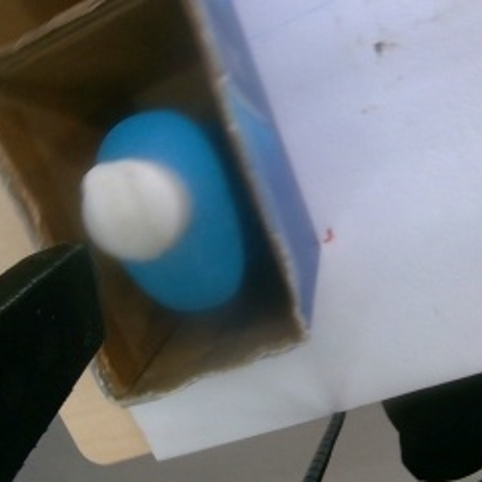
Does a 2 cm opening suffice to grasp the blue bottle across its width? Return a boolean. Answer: false
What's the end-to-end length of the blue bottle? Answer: 7.6 cm
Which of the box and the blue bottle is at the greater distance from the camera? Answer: the box
